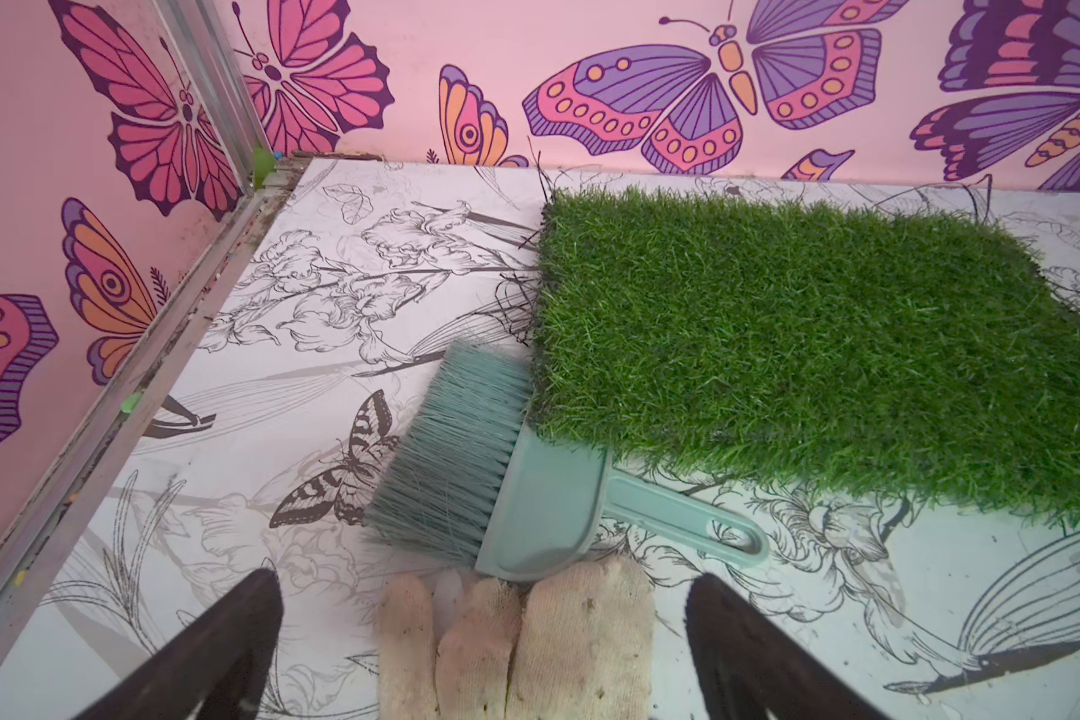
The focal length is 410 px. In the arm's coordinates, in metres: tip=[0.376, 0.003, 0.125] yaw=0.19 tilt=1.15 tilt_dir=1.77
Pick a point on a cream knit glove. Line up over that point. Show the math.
Cream knit glove: pixel (576, 689)
Spot straight below the gripper: (487, 649)
Error right in the picture: about 0.034 m
Error up in the picture: about -0.012 m
Picture right, in the arm's axes = (cos(yaw), sin(yaw)) = (cos(0.19), sin(0.19)) = (0.982, 0.189)
Picture up, in the arm's axes = (-sin(yaw), cos(yaw)) = (-0.189, 0.982)
Move = error right * picture right + error up * picture up = 0.034 * (0.982, 0.189) + (-0.012) * (-0.189, 0.982) = (0.036, -0.005) m
Target = tip + move = (0.376, 0.003) + (0.036, -0.005) = (0.412, -0.002) m
Length of the move = sqrt(0.036^2 + (-0.005)^2) = 0.036 m
Lined up already (within 0.02 m)? 0.036 >= 0.02, so no
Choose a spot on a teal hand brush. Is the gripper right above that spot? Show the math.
Teal hand brush: pixel (494, 499)
Spot straight below the gripper: (487, 649)
Error right in the picture: about 0.003 m
Error up in the picture: about 0.064 m
Picture right, in the arm's axes = (cos(yaw), sin(yaw)) = (cos(0.19), sin(0.19)) = (0.982, 0.189)
Picture up, in the arm's axes = (-sin(yaw), cos(yaw)) = (-0.189, 0.982)
Move = error right * picture right + error up * picture up = 0.003 * (0.982, 0.189) + 0.064 * (-0.189, 0.982) = (-0.009, 0.063) m
Target = tip + move = (0.376, 0.003) + (-0.009, 0.063) = (0.367, 0.066) m
Length of the move = sqrt((-0.009)^2 + 0.063^2) = 0.064 m
Lined up (within 0.02 m)? 0.064 >= 0.02, so no
